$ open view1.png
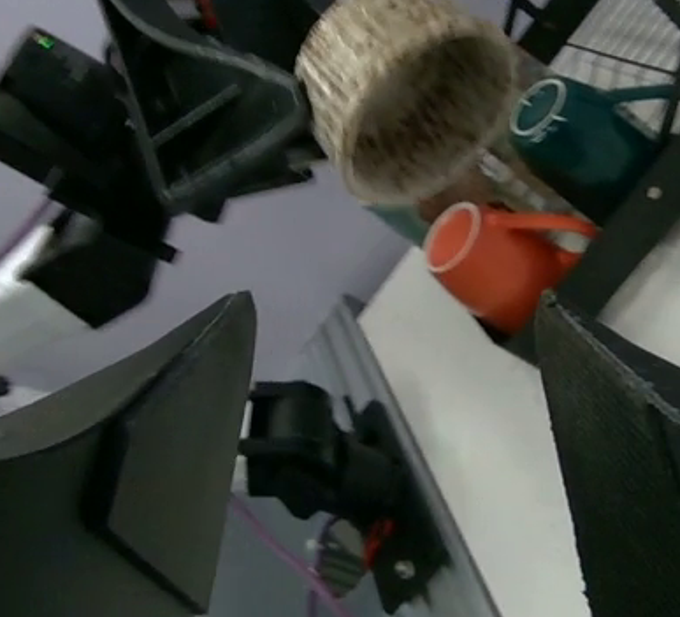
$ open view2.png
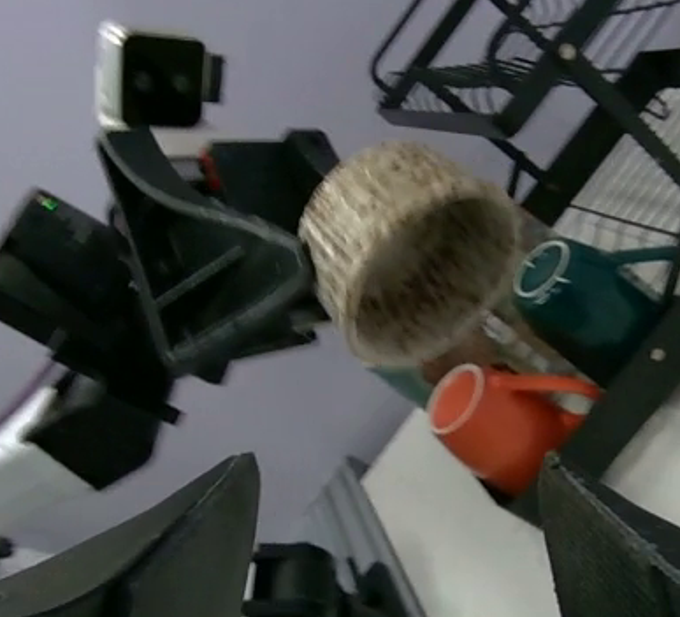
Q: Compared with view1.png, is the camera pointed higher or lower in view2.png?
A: Higher
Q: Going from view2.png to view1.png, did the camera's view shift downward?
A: Yes
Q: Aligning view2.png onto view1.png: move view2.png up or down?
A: Up
